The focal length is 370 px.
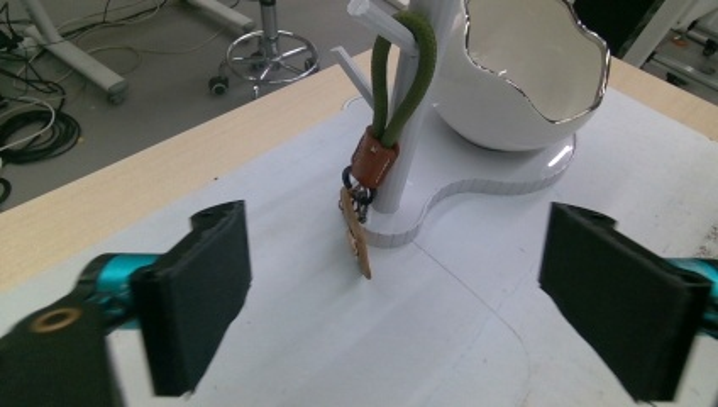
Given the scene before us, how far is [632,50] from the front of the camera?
1599mm

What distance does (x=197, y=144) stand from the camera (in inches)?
12.53

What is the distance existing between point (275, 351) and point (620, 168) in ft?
1.070

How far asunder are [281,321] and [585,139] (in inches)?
12.47

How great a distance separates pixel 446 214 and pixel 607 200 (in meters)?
0.141

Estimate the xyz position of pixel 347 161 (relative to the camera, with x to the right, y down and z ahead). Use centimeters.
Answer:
(-0.9, -3.3, 29.7)

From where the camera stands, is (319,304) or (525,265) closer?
(319,304)

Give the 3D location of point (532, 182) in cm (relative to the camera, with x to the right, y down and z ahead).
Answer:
(13.6, -1.7, 28.7)

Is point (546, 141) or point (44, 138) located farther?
point (44, 138)

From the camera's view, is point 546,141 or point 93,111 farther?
point 93,111

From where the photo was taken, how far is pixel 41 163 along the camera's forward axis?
1.052 meters

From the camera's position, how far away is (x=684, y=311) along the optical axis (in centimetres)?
6.0

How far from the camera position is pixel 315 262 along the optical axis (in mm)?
241

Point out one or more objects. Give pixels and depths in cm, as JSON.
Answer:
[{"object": "white stand", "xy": [464, 167], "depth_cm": 28.7}, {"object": "keychain", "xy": [373, 167], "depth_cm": 20.2}]

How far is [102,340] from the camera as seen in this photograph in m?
0.056

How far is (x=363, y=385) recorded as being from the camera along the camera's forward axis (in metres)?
0.199

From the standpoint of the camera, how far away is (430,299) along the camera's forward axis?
23.3cm

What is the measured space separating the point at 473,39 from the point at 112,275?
31.6 cm
